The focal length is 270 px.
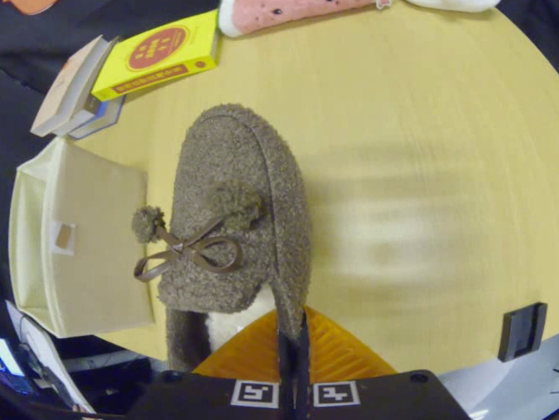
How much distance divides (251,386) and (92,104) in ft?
1.97

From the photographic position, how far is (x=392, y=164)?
26.7 centimetres

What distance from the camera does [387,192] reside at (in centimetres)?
26.3

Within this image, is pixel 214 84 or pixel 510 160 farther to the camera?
pixel 214 84

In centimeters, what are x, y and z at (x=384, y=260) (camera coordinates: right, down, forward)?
(10.3, 5.9, 24.9)

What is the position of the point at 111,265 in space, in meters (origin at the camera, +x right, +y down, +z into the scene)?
(-0.222, 0.087, 0.296)

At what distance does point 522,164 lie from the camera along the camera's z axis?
0.696 ft

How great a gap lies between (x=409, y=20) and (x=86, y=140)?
719 millimetres

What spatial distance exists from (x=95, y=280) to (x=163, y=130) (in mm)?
282

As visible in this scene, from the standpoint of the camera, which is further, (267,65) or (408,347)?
(267,65)

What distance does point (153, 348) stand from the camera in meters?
0.32

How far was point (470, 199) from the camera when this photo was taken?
0.758 feet

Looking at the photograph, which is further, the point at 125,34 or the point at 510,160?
the point at 125,34

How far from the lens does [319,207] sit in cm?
28.3

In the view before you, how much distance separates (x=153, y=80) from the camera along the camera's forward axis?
391 mm

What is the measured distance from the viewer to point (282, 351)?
3.78 inches

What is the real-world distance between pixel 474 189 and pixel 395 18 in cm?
36.0
